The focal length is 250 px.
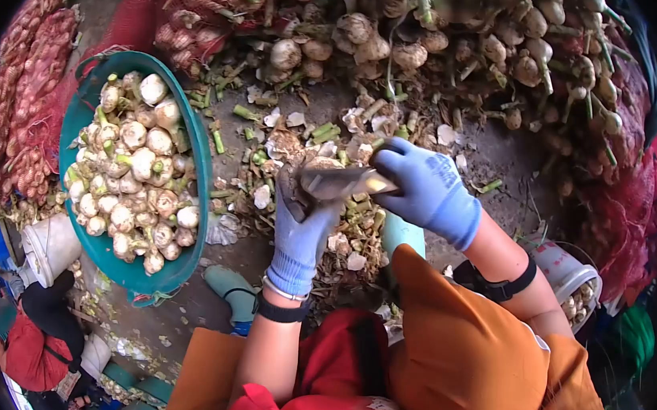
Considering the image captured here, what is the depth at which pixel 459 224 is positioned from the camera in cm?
23.8

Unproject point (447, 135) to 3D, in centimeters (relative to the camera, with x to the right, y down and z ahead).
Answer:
(24.6, -14.8, 45.2)

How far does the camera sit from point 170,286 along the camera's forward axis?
1.339 ft

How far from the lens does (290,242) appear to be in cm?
25.2

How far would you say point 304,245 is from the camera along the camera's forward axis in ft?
0.823

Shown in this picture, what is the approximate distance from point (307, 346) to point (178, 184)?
1.347ft

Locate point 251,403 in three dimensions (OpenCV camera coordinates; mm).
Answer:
(-73, 186, 165)

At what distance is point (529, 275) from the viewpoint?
0.221m

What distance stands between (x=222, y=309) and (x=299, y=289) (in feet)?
1.739

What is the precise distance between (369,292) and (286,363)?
0.269 metres

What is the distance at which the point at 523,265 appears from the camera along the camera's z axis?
22.6 centimetres

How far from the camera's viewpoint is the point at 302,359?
0.383m

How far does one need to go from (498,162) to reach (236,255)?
679mm

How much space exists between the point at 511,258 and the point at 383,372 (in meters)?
0.229

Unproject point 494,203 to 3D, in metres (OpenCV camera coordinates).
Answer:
(0.399, -0.010, 0.491)

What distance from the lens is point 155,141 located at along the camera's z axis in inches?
13.00

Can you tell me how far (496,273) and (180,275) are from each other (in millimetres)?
525

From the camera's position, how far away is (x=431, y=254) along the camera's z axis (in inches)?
21.13
